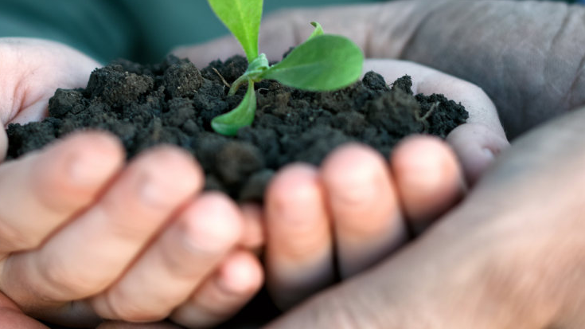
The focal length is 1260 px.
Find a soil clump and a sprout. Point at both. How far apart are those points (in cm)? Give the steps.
Soil clump: pixel (256, 146), depth ≈ 27.4 cm
Sprout: pixel (244, 26), depth ≈ 30.3 cm
Difference in the image plane ≈ 2.8 cm
Depth difference = 30.3 - 27.4 = 2.9 cm
Straight-line distance = √(difference in the image plane² + depth difference²) = √(2.8² + 2.9²) = 4.0 cm
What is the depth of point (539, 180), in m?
0.239
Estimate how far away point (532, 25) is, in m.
0.337
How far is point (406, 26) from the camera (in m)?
0.355
